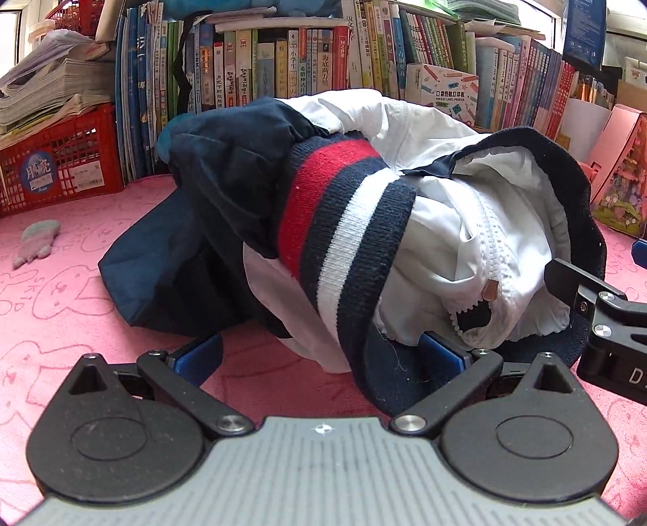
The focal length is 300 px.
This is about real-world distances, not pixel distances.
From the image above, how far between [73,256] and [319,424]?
0.309m

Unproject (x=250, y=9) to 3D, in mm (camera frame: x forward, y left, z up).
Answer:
(321, 109, 376)

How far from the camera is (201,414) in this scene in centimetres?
6.0

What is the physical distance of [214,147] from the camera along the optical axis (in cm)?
9.5

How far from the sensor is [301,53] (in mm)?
372

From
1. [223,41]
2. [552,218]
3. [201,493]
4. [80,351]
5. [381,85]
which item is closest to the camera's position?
[201,493]

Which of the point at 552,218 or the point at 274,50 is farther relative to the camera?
the point at 274,50

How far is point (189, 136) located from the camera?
0.099 metres

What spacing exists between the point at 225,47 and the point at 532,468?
50.9 cm

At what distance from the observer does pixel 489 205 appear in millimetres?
168

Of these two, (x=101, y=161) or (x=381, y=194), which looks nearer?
(x=381, y=194)

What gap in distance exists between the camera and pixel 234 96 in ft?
1.301

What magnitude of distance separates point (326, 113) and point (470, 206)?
94 millimetres

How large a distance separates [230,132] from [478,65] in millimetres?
544

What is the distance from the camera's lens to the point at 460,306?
0.142m

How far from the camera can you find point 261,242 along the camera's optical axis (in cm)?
10.1

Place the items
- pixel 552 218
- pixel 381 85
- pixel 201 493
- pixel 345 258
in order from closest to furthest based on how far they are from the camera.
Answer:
1. pixel 201 493
2. pixel 345 258
3. pixel 552 218
4. pixel 381 85

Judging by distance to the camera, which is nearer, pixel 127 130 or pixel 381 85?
pixel 127 130

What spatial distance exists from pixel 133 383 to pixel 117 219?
303 mm

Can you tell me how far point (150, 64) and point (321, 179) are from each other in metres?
0.411

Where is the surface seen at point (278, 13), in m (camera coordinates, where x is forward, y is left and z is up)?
(0.339, 0.068, 0.376)

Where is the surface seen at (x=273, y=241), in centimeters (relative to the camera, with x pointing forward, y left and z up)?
(10.0, 1.7, 0.7)

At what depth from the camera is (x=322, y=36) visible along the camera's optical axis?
361 mm
